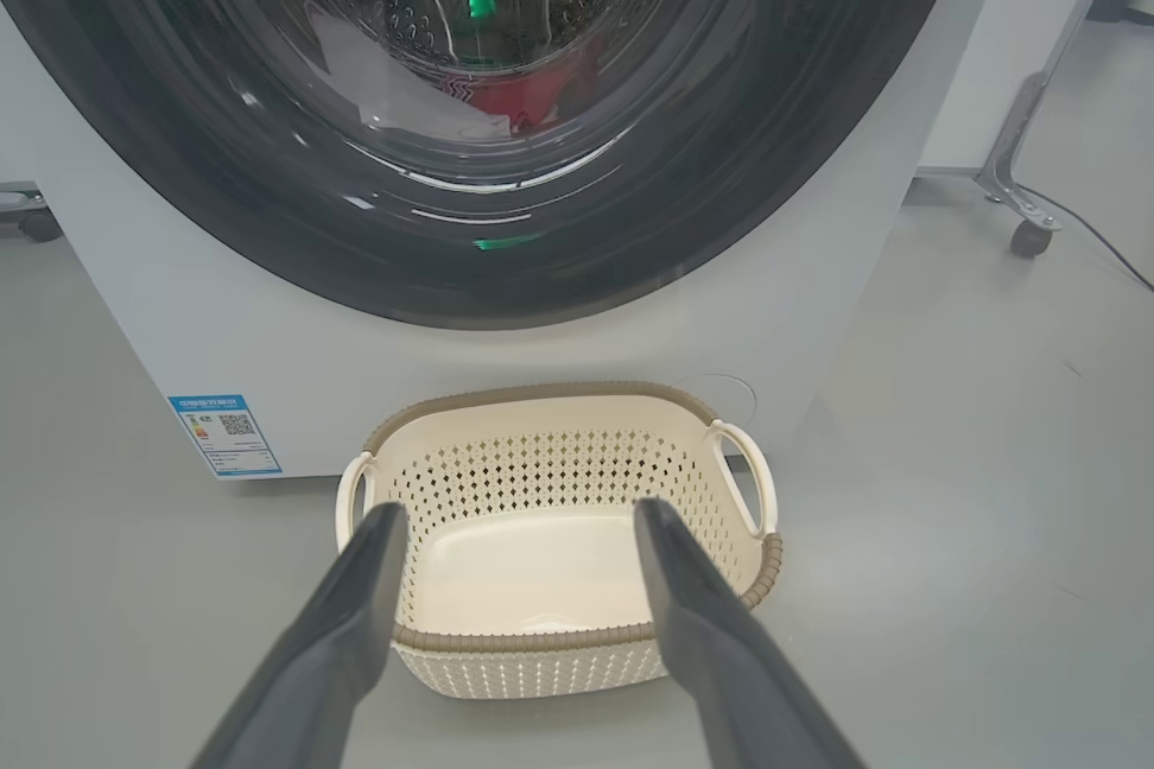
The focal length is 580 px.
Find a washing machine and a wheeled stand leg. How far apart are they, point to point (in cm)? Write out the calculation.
Washing machine: at (407, 199), depth ≈ 30.1 cm
Wheeled stand leg: at (1035, 229), depth ≈ 76.1 cm
Gap across the image ≈ 76.9 cm
Depth gap = 76.1 − 30.1 = 46.0 cm
Total distance = √(gap across the image² + depth gap²) = √(76.9² + 46.0²) = 89.6 cm
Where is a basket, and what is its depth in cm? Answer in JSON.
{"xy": [518, 466], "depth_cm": 42.9}
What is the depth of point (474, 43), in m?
0.331
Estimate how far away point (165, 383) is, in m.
0.392
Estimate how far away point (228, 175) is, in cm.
26.8
